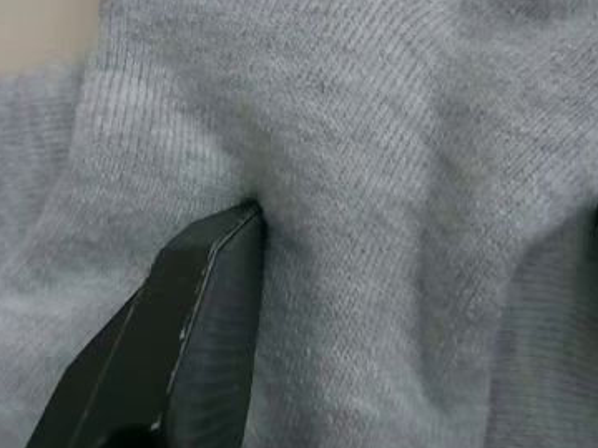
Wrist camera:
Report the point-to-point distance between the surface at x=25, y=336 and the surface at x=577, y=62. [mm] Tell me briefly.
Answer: 83 mm or so.
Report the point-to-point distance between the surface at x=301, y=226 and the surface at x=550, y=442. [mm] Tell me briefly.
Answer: 44 mm or so.
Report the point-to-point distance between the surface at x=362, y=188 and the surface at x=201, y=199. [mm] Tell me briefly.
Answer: 25 mm or so.
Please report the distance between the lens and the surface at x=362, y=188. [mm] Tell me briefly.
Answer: Close to 86 mm.
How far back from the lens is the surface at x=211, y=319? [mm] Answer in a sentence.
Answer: The camera is 72 mm from the surface at x=211, y=319.
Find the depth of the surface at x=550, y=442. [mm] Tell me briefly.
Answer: Close to 88 mm.
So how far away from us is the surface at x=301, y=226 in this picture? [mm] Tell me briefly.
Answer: Around 89 mm.
